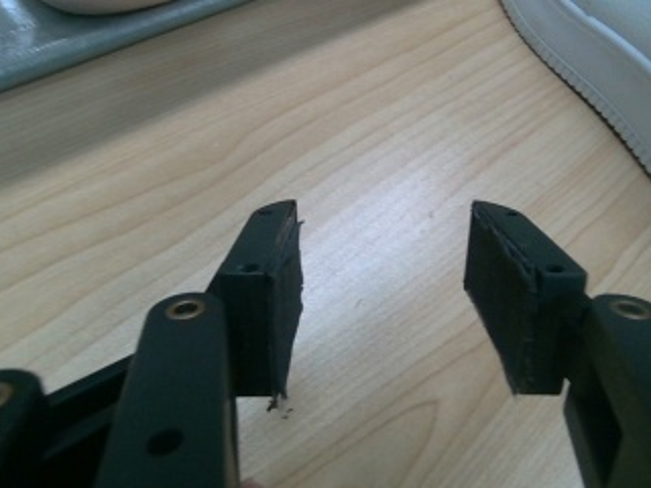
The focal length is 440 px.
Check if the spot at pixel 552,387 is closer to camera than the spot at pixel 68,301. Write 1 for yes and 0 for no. 1
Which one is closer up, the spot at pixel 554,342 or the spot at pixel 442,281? The spot at pixel 554,342.
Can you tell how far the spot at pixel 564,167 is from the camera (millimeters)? 197 millimeters.
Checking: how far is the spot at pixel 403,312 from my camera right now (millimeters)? 157 millimeters.
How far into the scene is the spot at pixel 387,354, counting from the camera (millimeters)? 150 millimeters.
